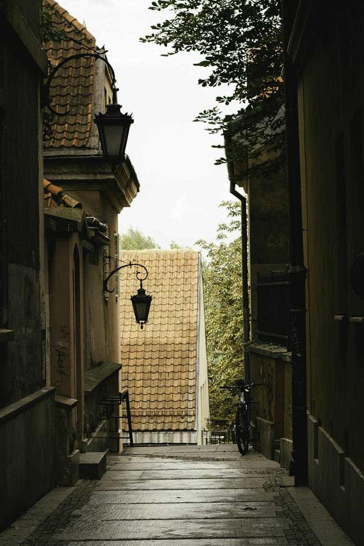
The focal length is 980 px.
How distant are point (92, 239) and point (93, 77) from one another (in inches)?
176

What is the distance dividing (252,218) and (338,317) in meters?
11.3

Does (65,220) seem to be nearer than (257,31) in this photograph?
Yes

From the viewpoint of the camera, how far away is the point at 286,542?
808 centimetres

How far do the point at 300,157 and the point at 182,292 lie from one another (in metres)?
19.7

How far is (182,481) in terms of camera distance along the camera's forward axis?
12440mm

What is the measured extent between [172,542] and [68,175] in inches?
442

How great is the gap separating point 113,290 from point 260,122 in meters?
6.49

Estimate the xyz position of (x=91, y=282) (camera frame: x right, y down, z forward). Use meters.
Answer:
(-1.61, 0.17, 17.60)

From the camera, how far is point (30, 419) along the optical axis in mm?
10228

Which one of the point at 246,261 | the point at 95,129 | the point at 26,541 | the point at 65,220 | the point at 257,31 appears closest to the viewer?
the point at 26,541

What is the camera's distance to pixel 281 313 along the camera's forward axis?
52.5 feet

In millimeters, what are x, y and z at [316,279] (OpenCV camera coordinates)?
(1592, 82, 11634)

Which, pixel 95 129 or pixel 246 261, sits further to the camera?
pixel 246 261

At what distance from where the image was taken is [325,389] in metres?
10.7

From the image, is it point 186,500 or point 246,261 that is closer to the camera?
point 186,500

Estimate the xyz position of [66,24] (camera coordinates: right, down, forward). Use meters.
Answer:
(-2.36, -5.08, 20.16)

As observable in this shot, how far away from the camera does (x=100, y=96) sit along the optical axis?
19.2 meters

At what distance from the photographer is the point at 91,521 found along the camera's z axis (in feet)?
30.5

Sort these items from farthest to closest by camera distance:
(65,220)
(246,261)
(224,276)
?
(224,276) → (246,261) → (65,220)

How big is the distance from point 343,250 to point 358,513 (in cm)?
282

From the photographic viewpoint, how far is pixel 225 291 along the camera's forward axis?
41.3 meters

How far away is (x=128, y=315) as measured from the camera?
3250 centimetres
